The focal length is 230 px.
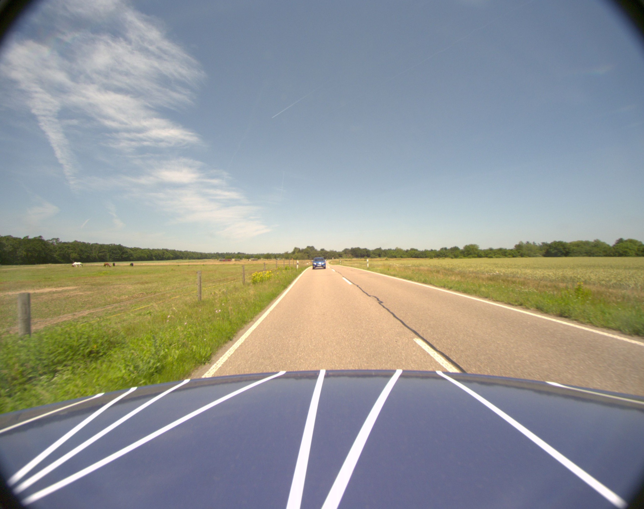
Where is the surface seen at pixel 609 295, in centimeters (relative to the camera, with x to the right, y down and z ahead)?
(1145, 155, 904)

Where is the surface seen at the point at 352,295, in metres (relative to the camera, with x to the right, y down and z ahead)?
(1.18, 1.57, 9.19)

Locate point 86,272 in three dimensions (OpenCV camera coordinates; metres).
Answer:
(-47.73, 3.16, 45.50)

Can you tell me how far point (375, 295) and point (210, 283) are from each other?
1447 centimetres

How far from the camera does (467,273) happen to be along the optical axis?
18.2 meters

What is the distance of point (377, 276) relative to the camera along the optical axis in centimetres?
1748

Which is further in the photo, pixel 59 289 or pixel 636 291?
pixel 59 289

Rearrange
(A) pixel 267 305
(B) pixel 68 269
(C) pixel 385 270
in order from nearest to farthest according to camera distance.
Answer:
1. (A) pixel 267 305
2. (C) pixel 385 270
3. (B) pixel 68 269

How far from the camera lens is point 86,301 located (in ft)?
41.3

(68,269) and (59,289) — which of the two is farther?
(68,269)

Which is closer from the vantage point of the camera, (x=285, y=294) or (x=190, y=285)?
(x=285, y=294)

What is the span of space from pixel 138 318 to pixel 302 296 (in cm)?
582

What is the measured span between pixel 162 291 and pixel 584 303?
1989cm

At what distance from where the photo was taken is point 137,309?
9875mm

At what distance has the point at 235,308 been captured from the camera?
697cm

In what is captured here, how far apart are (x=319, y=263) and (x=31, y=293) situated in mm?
23958

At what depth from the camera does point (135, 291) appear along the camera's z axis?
1535 centimetres

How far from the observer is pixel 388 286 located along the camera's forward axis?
1141 centimetres

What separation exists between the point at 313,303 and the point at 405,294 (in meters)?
3.80

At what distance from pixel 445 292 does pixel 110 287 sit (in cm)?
2270

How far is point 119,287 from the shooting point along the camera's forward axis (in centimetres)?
1712

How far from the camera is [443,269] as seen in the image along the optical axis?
75.7 feet

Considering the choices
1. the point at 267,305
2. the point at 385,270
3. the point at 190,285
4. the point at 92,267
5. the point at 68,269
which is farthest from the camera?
the point at 92,267
